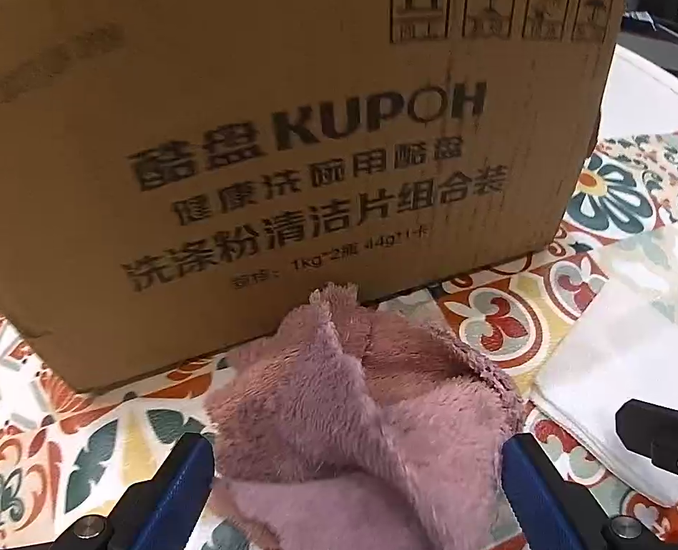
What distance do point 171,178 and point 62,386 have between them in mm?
124

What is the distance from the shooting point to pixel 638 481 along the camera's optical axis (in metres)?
0.120

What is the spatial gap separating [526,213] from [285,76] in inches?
4.57

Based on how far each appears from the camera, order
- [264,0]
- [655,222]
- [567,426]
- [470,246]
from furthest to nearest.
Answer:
1. [655,222]
2. [470,246]
3. [567,426]
4. [264,0]

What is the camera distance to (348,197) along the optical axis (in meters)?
0.134

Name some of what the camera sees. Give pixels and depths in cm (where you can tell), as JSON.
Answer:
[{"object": "brown cardboard box", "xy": [248, 138], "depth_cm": 10.8}, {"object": "crumpled pink fluffy cloth", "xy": [362, 438]}]

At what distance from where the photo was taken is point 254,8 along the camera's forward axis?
0.276ft

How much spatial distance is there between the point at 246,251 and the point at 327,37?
0.069 m

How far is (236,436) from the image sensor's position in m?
0.117

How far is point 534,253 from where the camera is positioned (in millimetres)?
199

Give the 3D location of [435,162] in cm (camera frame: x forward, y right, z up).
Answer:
(13.5, 3.0, 3.6)

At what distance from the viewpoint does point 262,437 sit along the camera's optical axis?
0.111 metres

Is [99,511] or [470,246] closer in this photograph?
[99,511]

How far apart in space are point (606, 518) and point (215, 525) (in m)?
0.120

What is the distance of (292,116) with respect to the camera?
0.354ft

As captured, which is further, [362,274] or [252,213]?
[362,274]

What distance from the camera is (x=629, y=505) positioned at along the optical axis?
4.61 inches

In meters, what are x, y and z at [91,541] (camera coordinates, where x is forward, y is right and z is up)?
(0.061, -0.047, -0.047)
